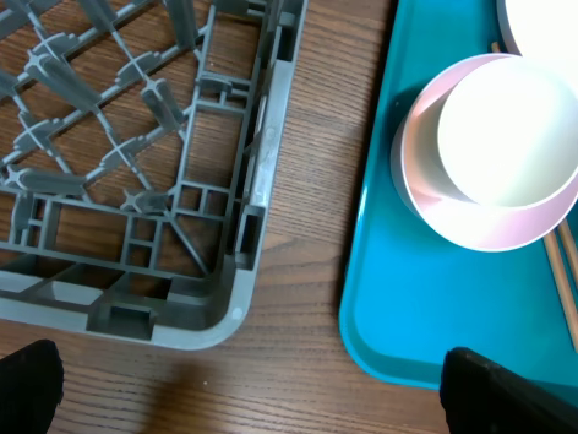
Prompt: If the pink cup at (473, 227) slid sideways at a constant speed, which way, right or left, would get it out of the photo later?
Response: left

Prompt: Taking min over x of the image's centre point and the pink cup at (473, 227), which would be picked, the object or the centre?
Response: the centre

